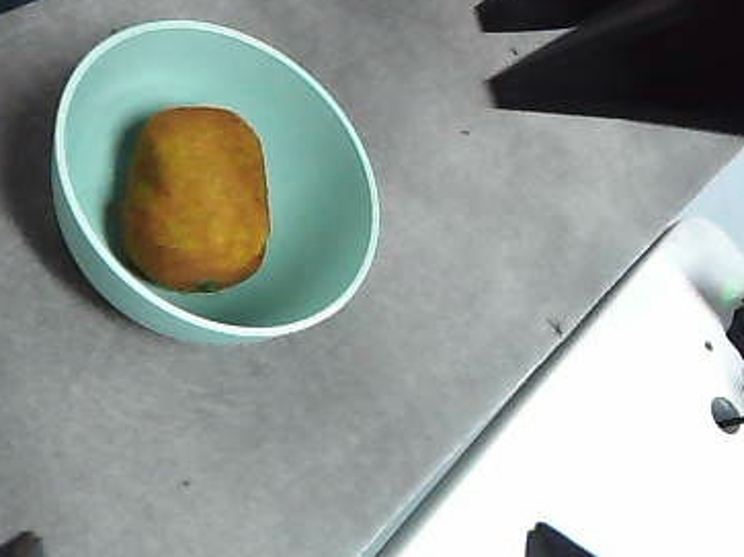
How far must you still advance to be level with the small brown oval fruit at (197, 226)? 8.4 inches
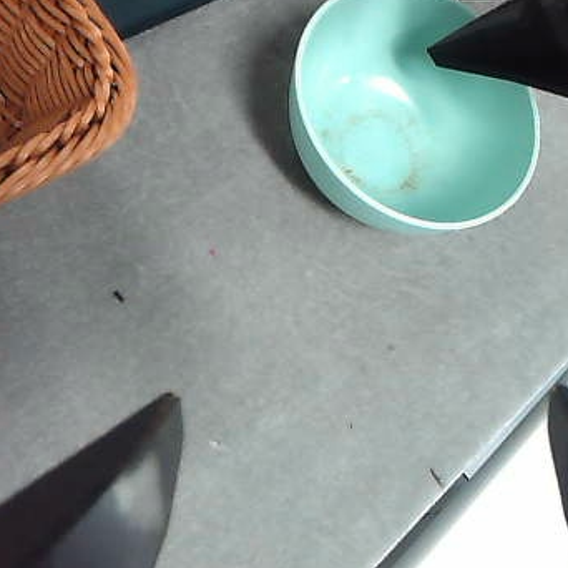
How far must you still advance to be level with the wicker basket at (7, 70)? 7.7 inches
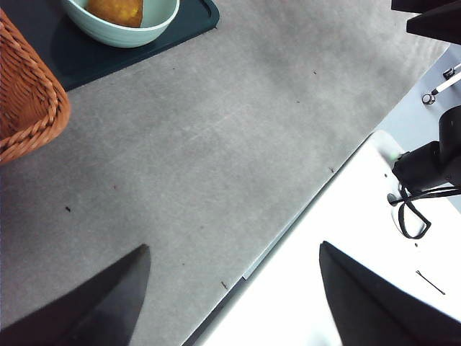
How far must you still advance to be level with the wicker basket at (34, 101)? 6.1 inches
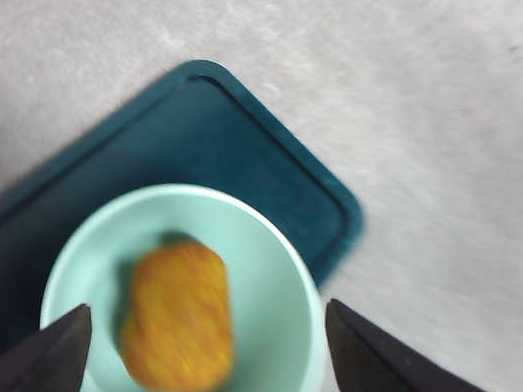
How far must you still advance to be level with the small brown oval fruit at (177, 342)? 2.5 inches
